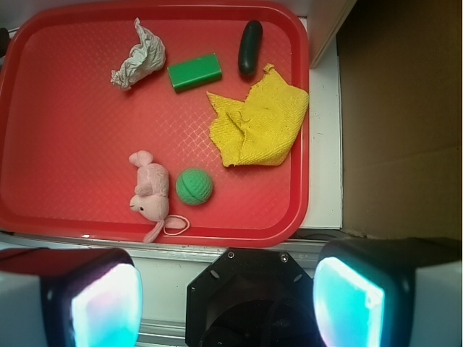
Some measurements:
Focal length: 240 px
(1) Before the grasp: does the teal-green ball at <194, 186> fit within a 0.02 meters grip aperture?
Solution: no
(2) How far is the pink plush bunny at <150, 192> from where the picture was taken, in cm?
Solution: Roughly 24.2 centimeters from the viewpoint.
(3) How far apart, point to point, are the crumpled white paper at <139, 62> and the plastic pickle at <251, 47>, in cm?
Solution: approx 12.3 centimeters
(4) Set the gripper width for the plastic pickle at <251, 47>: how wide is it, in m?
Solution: That'd be about 0.023 meters.
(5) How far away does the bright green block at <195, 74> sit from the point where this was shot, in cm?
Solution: I'd estimate 26.5 centimeters.
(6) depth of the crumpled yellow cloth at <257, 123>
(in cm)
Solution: Close to 25.3 centimeters.
